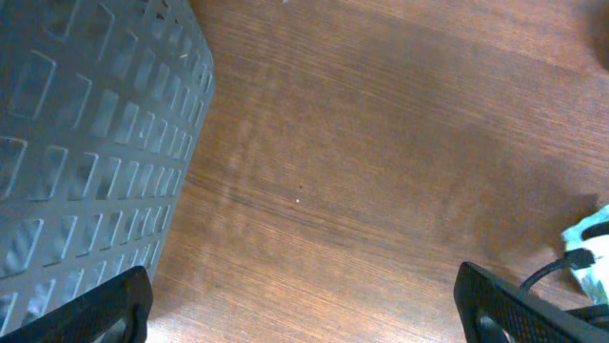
Advance the TCP 70 mm along its approach direction: would it remain short of the crinkled green wipes packet?
A: No
B: Yes
B: Yes
Is the crinkled green wipes packet to your left, gripper-wise?
A: No
B: Yes
A: No
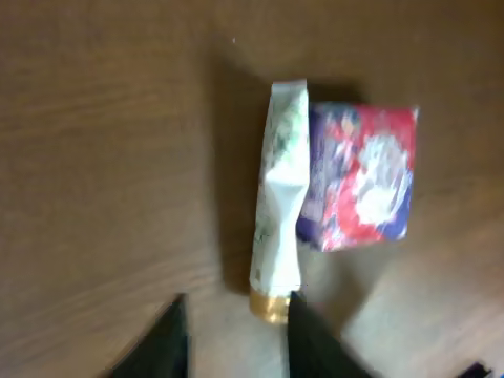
Advance the TCP 300 mm along its approach direction: would it remain short of the pink-and-purple packet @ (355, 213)?
A: No
B: Yes
A: No
Is the pink-and-purple packet to your left, gripper-wise?
A: Yes
B: No
B: No
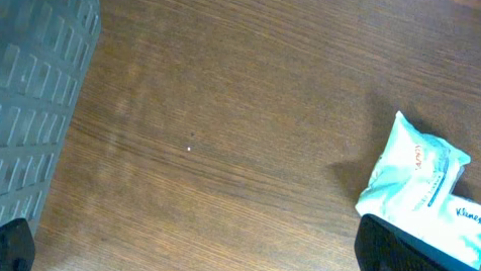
Advance the TCP 300 mm along its approach direction: would it remain short of the small teal-and-white Kleenex tissue pack @ (405, 195)?
A: No
B: Yes
A: No
Is the small teal-and-white Kleenex tissue pack @ (405, 195) to your left, gripper-wise?
A: No
B: Yes
A: No
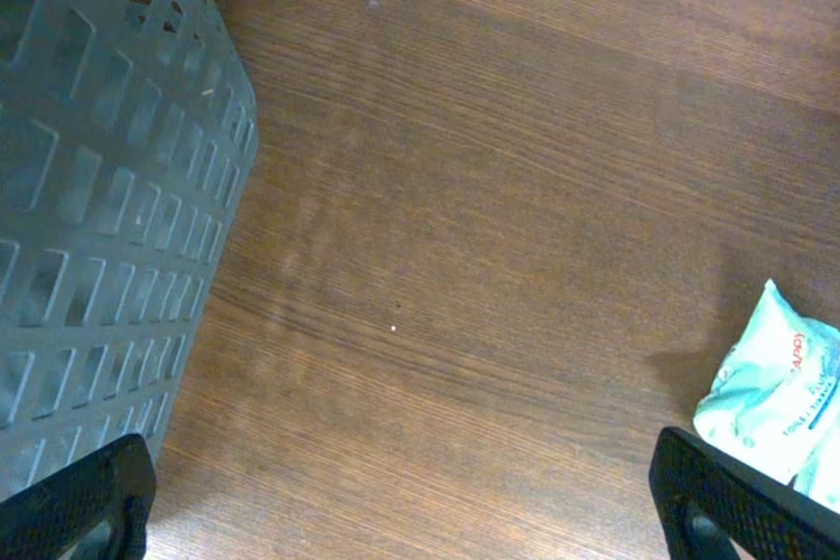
Advance the TCP 310 mm along its approach direction: would it remain short of the white bag @ (794, 367)?
A: Yes
B: No
B: No
Is the white bag @ (794, 367) to your left, gripper-wise?
A: Yes
B: No
B: No
